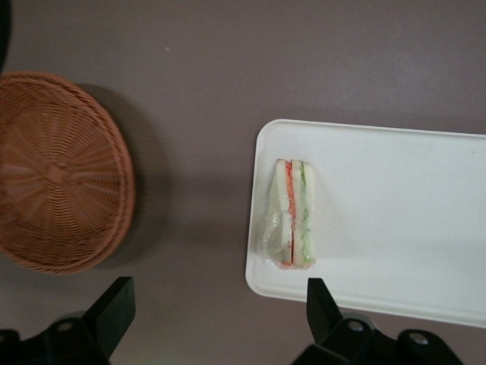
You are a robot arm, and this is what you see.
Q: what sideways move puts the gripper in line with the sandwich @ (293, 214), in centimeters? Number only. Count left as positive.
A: -7.4
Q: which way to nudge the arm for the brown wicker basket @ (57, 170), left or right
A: left
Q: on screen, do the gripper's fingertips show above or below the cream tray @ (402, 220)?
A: below
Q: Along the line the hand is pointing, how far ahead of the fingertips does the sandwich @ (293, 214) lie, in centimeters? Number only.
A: 20.8
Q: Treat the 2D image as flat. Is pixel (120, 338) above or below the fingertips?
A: below
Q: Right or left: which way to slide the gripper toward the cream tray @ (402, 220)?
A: right
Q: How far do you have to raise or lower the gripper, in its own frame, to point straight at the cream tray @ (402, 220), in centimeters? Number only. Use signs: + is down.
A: 3.5
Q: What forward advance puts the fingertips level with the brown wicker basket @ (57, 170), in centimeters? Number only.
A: 30.3
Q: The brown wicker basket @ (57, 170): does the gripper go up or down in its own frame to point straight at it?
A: up
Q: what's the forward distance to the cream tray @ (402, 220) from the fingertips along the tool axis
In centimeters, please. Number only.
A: 23.7
